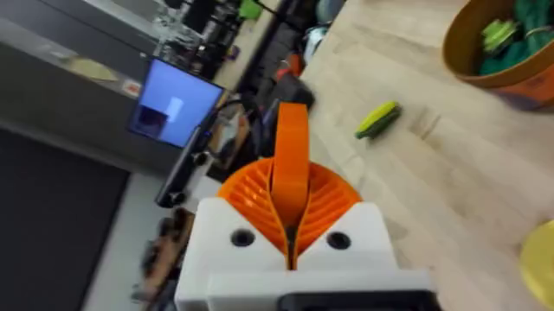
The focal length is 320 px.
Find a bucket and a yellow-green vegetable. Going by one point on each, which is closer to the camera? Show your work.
Bucket: at (502, 43), depth ≈ 37.5 cm
Yellow-green vegetable: at (376, 117), depth ≈ 55.9 cm
Comparison: 37.5 < 55.9
Answer: bucket
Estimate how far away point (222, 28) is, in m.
3.90
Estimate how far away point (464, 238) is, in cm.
37.6
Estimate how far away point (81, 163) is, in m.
3.04
